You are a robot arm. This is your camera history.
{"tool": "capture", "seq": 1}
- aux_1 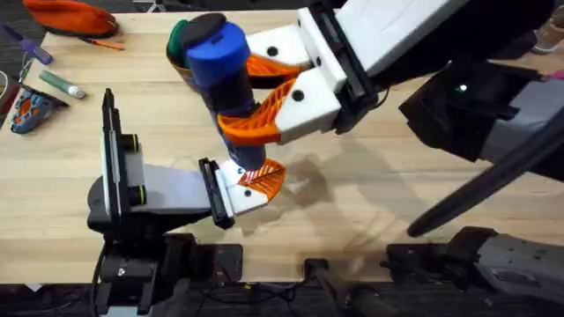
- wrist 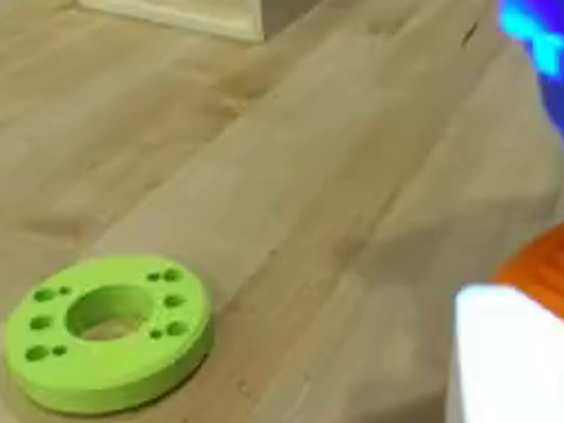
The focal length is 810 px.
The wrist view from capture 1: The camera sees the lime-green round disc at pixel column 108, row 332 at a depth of 40cm.
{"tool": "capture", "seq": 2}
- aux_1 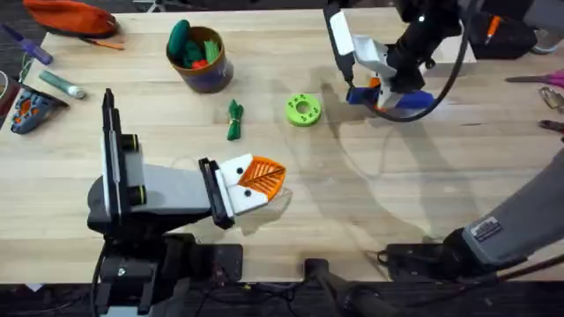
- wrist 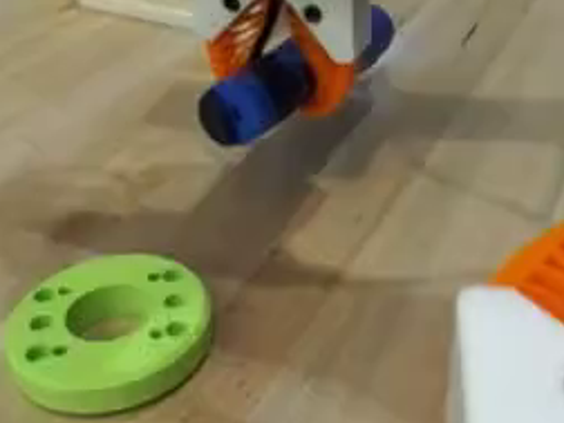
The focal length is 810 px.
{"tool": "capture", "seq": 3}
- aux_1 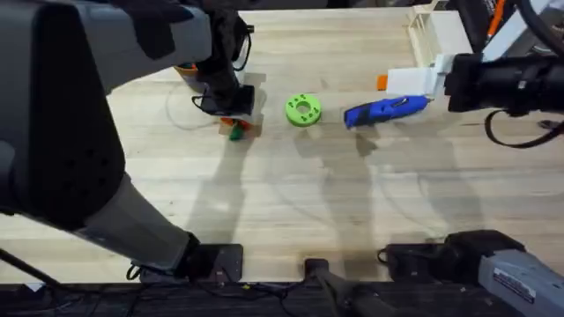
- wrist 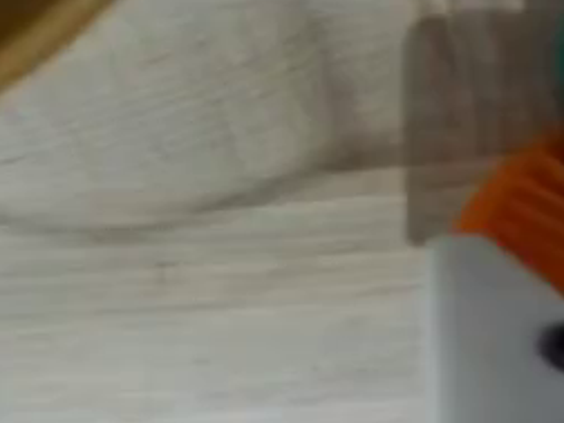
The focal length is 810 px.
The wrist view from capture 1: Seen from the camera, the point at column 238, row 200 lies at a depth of 49cm.
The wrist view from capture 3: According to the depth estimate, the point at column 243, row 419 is 23cm from the camera.
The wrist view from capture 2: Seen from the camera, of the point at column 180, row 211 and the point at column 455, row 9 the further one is the point at column 455, row 9.
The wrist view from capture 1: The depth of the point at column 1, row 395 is 38cm.
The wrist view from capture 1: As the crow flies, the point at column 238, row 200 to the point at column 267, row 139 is 7cm.
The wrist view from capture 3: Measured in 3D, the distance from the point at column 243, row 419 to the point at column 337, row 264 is 6cm.
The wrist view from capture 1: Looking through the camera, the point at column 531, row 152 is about 52cm away.
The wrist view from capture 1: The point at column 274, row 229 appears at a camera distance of 47cm.
